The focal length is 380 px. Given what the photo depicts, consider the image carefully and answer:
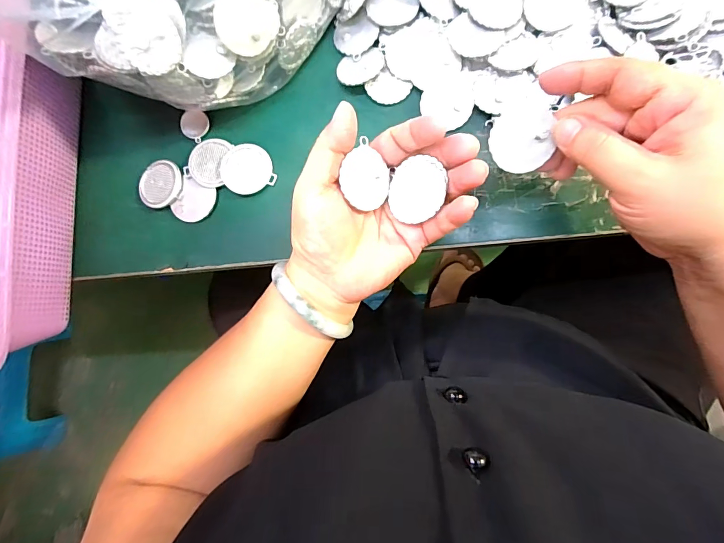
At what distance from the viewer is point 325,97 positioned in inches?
11.80

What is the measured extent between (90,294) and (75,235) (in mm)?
921

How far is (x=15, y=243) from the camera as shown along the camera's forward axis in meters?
0.248

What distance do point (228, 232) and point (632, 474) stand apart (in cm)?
28.9

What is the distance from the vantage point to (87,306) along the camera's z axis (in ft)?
3.522

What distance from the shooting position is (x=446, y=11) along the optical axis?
0.279 metres

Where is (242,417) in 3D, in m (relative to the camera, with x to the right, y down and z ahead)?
(-0.077, 0.095, 0.244)

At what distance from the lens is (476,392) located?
207 millimetres

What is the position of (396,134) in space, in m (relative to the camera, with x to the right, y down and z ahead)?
(0.022, -0.085, 0.234)

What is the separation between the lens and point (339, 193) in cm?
22.0

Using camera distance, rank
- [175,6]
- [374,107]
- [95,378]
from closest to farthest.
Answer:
[175,6] < [374,107] < [95,378]

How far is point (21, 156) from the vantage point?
0.259 m

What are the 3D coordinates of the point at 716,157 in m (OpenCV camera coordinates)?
(0.160, -0.051, 0.170)

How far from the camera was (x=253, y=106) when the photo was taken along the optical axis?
12.14 inches

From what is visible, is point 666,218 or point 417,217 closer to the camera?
point 666,218

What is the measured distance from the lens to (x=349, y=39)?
0.970 feet

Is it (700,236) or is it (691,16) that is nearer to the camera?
(700,236)

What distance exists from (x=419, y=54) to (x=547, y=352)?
0.243 m

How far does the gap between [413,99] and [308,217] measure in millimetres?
140

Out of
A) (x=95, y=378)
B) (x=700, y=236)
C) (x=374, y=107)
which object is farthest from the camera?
(x=95, y=378)

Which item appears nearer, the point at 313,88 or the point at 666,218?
the point at 666,218

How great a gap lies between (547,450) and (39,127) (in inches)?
15.16

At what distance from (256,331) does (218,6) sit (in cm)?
20.2
